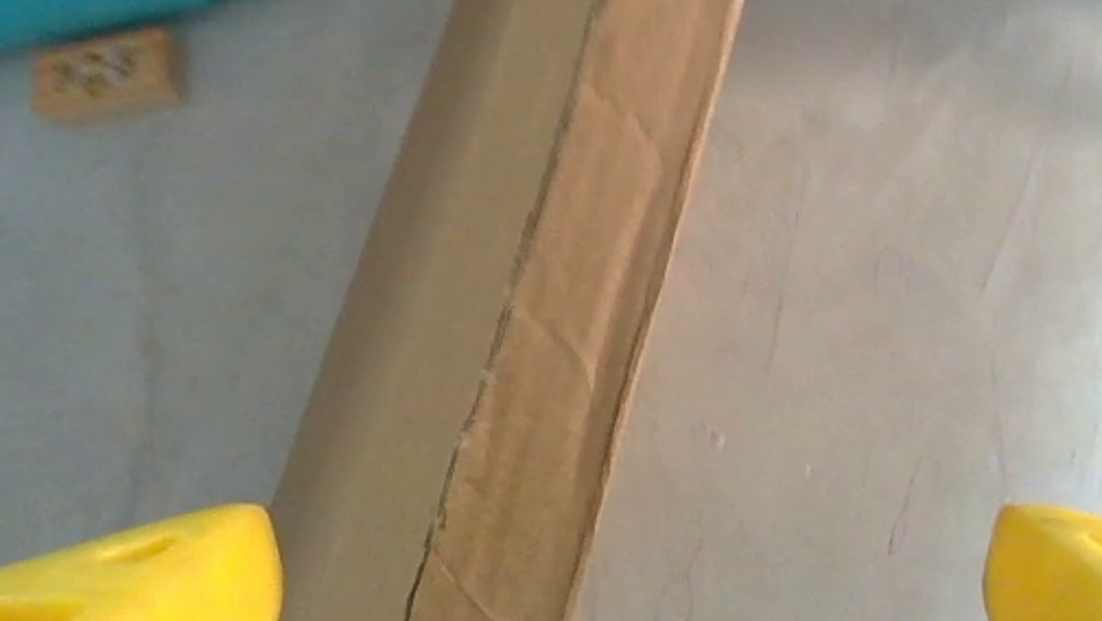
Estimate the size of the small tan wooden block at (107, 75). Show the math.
Physical span ≈ 6.2 cm
Endpoints: (34, 88), (181, 63)
Span in the image = sqrt((181 - 34)^2 + (88 - 63)^2) = 149 px
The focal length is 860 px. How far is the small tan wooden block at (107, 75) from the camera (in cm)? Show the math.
Distance = focal length * physical span / span in the image = 860 * 6.2 / 149 = 35.8 cm
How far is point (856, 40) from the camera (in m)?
0.347
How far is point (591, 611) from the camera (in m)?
0.306
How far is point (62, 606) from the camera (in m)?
0.069
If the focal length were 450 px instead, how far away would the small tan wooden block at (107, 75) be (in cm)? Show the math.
Distance = focal length * physical span / span in the image = 450 * 6.2 / 149 = 18.7 cm
